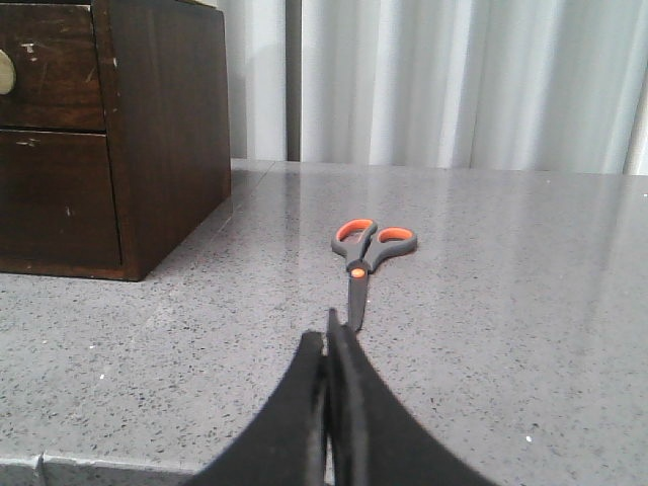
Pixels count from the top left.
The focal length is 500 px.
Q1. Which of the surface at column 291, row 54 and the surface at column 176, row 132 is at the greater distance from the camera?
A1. Looking at the surface at column 291, row 54 and the surface at column 176, row 132, the one further back is the surface at column 291, row 54.

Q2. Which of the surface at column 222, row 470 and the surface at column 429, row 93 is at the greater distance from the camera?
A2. Looking at the surface at column 222, row 470 and the surface at column 429, row 93, the one further back is the surface at column 429, row 93.

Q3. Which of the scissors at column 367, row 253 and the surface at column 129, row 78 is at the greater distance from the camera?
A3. Looking at the scissors at column 367, row 253 and the surface at column 129, row 78, the one further back is the scissors at column 367, row 253.

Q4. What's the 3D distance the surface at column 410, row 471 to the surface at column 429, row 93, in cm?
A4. A string stretched from the surface at column 410, row 471 to the surface at column 429, row 93 would measure 74.3 cm.

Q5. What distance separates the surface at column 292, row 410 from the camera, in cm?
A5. The surface at column 292, row 410 lies at roughly 7.9 cm from the camera.

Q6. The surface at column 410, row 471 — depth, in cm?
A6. The camera is separated from the surface at column 410, row 471 by 6.3 cm.

